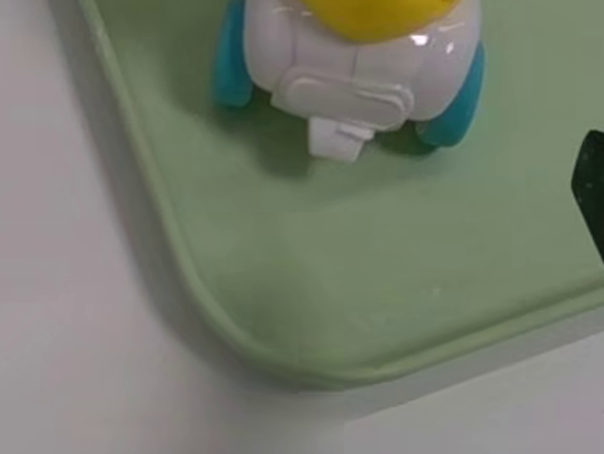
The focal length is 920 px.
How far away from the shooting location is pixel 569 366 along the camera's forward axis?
0.199 meters

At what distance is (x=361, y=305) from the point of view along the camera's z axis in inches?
7.72

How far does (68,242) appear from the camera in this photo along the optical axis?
0.193m

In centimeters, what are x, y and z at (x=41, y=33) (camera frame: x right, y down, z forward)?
(-6.3, -4.7, 21.4)

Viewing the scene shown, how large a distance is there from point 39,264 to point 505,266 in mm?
99

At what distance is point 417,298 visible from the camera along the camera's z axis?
7.82 inches

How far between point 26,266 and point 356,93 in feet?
0.254

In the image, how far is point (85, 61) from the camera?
213 millimetres

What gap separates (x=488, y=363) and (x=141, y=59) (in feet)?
0.335

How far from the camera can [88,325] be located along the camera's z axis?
18.7 centimetres

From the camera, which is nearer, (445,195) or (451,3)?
(451,3)

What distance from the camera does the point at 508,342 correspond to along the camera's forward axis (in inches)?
7.85

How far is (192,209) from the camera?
0.199 m

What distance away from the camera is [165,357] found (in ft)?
0.612

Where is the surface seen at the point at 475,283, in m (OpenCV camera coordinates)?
(0.035, 0.012, 0.202)

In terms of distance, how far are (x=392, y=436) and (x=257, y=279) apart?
0.041 metres

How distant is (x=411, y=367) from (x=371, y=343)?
0.035 ft

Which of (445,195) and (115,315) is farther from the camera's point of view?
(445,195)

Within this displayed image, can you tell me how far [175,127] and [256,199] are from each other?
0.025 meters

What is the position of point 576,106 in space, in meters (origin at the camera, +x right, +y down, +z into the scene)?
(0.063, -0.028, 0.224)
